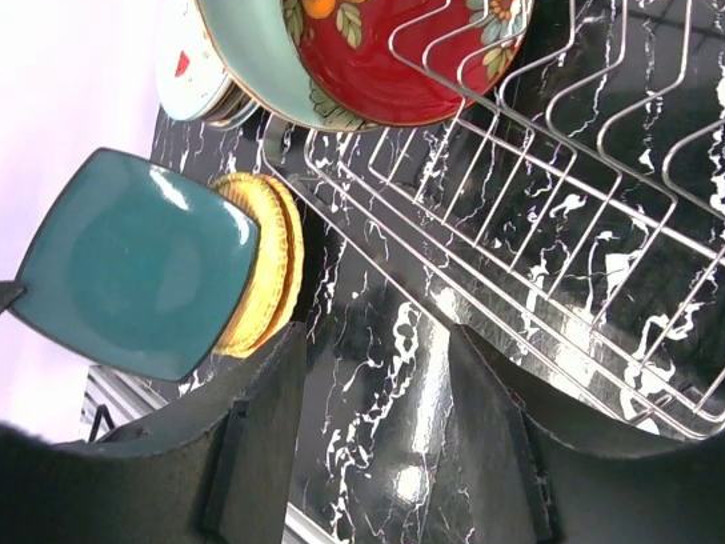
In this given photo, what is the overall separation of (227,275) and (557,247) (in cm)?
30.1

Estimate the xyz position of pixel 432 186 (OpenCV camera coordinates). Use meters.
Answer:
(0.052, -0.064, 0.388)

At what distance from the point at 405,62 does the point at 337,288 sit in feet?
0.66

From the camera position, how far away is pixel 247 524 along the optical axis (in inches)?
3.34

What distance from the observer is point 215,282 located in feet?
1.61

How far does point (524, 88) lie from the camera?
0.34m

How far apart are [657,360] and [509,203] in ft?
0.43

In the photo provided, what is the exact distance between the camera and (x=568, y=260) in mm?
308

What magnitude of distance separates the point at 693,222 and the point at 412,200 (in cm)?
19.0

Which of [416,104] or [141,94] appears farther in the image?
[141,94]

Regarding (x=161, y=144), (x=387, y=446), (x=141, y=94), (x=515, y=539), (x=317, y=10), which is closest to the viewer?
(x=515, y=539)

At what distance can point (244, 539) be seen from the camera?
0.273 ft

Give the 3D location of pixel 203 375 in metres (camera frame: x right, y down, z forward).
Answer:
(-0.179, 0.116, 0.596)

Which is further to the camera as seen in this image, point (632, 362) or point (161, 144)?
point (161, 144)

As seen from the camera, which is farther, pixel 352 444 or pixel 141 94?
pixel 141 94

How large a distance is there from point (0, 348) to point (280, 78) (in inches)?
27.47

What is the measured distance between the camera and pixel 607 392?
0.28m

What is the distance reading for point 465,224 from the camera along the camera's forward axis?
363mm

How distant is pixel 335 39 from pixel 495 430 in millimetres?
278

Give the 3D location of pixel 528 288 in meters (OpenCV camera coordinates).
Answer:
(0.105, 0.010, 0.325)

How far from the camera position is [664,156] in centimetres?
27.4

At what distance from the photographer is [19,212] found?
2.447ft

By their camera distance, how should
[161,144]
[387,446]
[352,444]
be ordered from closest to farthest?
[387,446]
[352,444]
[161,144]
